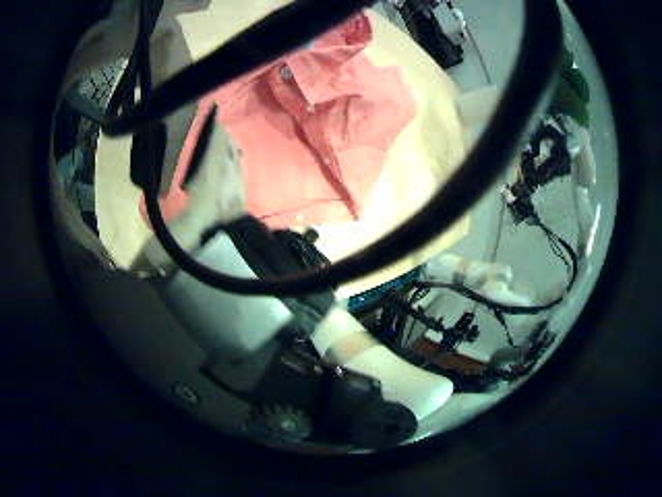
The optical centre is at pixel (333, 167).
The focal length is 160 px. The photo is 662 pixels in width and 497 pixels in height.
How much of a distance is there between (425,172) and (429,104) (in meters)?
0.23

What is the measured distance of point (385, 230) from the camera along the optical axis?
0.31 m

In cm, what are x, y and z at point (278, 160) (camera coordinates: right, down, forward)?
(-7.7, -1.0, 21.0)

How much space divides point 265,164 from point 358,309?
0.44 meters

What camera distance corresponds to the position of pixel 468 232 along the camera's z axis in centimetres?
89.8

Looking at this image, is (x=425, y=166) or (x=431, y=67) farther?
(x=431, y=67)

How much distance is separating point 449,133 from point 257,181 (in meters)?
0.63

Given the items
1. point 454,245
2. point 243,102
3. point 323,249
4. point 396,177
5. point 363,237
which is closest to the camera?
point 243,102

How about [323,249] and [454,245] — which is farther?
[454,245]

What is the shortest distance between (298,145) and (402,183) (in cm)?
24.4

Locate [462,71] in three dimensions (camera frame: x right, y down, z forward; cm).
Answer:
(116.2, -86.8, 99.3)

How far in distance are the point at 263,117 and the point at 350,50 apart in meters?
0.14

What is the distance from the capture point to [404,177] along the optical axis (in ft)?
1.12

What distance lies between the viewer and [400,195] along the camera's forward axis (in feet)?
1.09

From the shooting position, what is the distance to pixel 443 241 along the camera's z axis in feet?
1.49

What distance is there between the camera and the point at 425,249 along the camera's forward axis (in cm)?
39.0

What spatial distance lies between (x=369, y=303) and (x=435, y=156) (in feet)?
1.55

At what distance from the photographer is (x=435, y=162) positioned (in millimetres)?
420

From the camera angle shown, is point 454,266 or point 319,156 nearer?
point 319,156

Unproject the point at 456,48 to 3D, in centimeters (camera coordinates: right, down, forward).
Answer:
(102.2, -99.1, 85.8)

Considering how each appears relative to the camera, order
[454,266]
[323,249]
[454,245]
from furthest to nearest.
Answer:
[454,245], [454,266], [323,249]

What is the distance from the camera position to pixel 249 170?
0.608 ft

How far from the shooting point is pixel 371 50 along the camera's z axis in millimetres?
315
